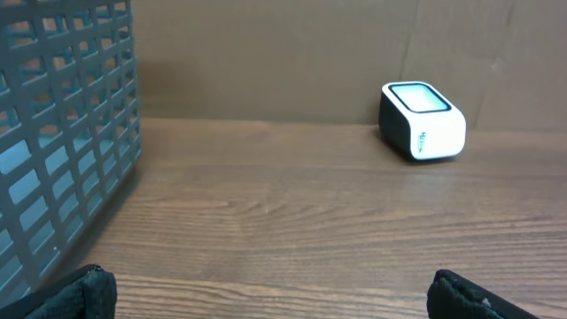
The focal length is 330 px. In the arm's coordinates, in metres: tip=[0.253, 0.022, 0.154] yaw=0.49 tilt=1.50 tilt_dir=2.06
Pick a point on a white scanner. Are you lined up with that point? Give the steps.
White scanner: pixel (422, 120)
Where the gripper would land if it went straight down: below the picture
Offset right in the picture ~ 0.212 m
Offset up in the picture ~ 0.366 m
Picture right, in the arm's axes = (cos(yaw), sin(yaw)) = (cos(0.49), sin(0.49)) = (0.882, 0.471)
Picture up, in the arm's axes = (-sin(yaw), cos(yaw)) = (-0.471, 0.882)
Move = offset right * picture right + offset up * picture up = 0.212 * (0.882, 0.471) + 0.366 * (-0.471, 0.882) = (0.015, 0.423) m
Goal = tip + move = (0.253, 0.022) + (0.015, 0.423) = (0.268, 0.445) m
Distance to move = sqrt(0.015**2 + 0.423**2) = 0.423 m
Lined up (within 0.02 m)? 0.423 >= 0.02, so no
